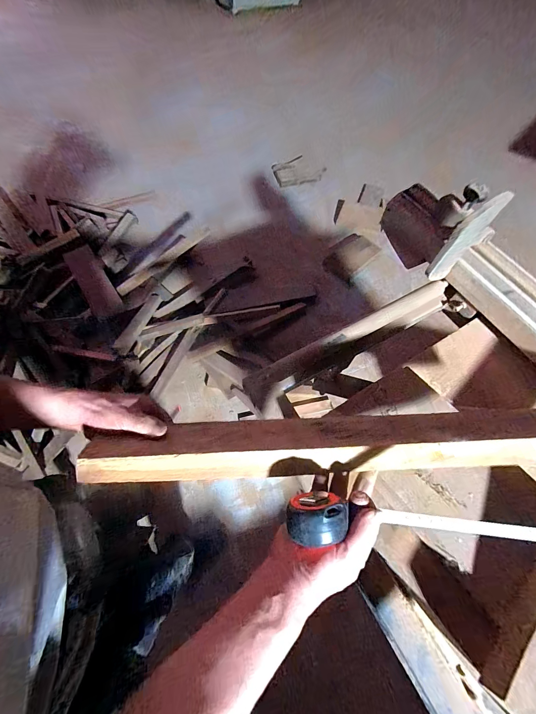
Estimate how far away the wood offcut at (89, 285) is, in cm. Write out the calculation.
Edges: (76, 248), (111, 315)
True size ≈ 35.1 cm
Size in the image = √((111 - 76)² + (315 - 248)²) = 76 px
Focal length ≈ 300 px
Depth = focal length · true size / size in the image = 300 · 35.1 / 76 = 138.6 cm
